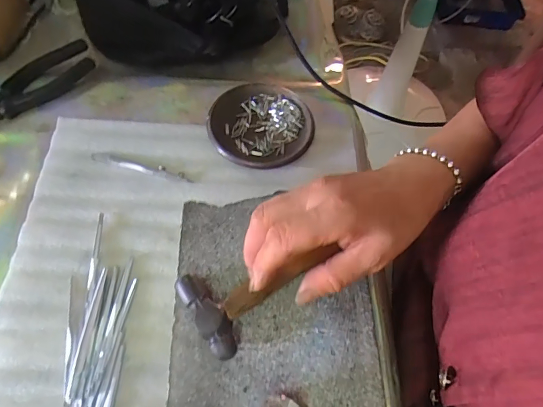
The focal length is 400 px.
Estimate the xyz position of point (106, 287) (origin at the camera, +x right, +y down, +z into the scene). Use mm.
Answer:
(-144, 73, 357)

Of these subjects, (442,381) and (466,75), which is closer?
(442,381)

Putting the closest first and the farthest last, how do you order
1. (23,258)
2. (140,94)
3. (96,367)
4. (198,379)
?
(198,379) < (96,367) < (23,258) < (140,94)

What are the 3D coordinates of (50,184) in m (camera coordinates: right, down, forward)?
(-0.219, -0.019, 0.398)

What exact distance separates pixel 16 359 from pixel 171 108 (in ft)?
0.928

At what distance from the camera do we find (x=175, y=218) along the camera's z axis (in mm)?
392

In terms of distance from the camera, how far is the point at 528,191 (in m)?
0.235

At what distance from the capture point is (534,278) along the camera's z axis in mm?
227

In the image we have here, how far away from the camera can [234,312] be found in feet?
0.946

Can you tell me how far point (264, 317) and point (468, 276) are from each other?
0.145 m

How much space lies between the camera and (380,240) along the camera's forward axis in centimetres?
25.5

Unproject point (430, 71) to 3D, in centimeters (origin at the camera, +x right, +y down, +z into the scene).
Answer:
(50.7, -42.2, 123.5)

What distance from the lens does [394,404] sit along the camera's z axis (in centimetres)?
33.7

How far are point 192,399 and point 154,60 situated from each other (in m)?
0.390

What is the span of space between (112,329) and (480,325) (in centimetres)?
27.9

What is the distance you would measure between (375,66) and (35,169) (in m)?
1.070

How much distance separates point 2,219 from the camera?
381 millimetres

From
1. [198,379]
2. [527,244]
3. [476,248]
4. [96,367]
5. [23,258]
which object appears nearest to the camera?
[527,244]

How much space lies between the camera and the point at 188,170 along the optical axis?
42.0 centimetres

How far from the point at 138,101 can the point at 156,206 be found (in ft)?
0.461

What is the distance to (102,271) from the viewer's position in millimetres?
362

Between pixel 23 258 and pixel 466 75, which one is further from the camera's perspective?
pixel 466 75

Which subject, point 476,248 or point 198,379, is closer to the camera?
point 476,248
